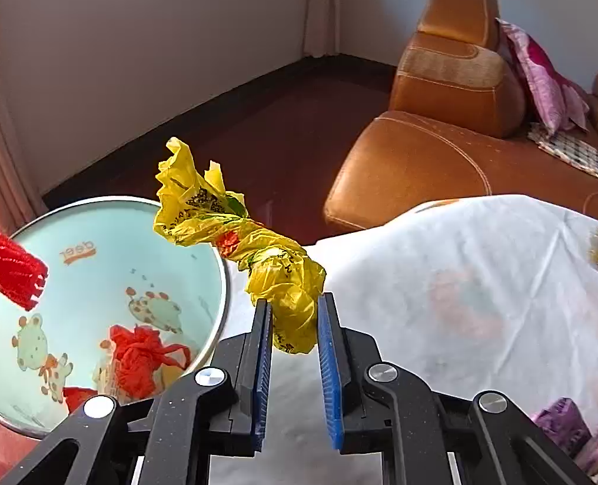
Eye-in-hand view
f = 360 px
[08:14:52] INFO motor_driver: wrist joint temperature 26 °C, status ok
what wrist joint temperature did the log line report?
the log line reported a wrist joint temperature of 26 °c.

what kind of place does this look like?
a room in a home, like a living room

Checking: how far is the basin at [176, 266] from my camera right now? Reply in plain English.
That's 324 mm.

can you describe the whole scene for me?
a black two-jaw gripper is holding a twisted yellow plastic bag over a table with a white cover. to the left there's a round pale green basin with giraffe pictures and some red stuff in it. a brown leather sofa with a pink cushion sits in the background on a dark reddish floor.

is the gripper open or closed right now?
partly open, gripping something

